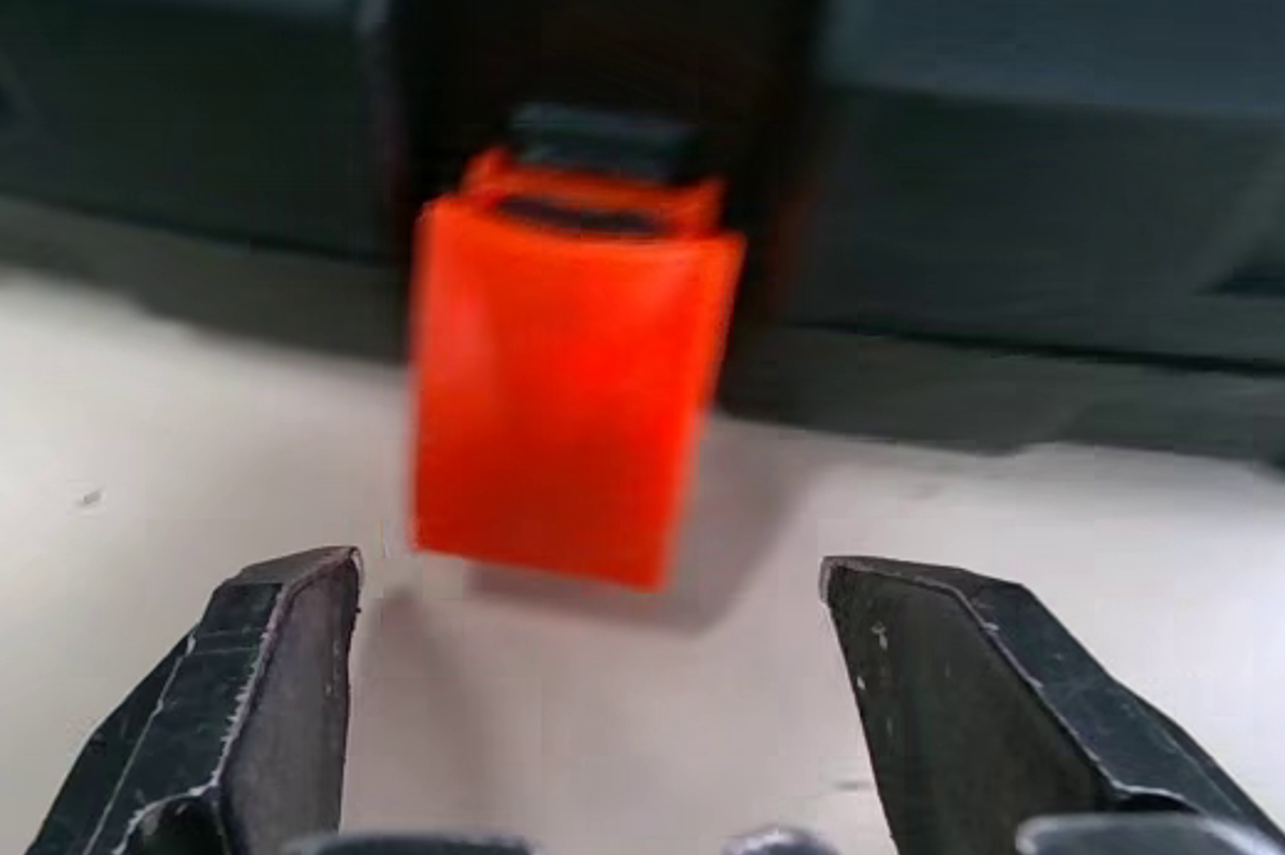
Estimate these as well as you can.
Input: How much jaw opening does the orange latch require?
Output: Around 1.1 in across.
Input: How far from the camera would you say the black tool case is?
Output: Close to 3.2 in.
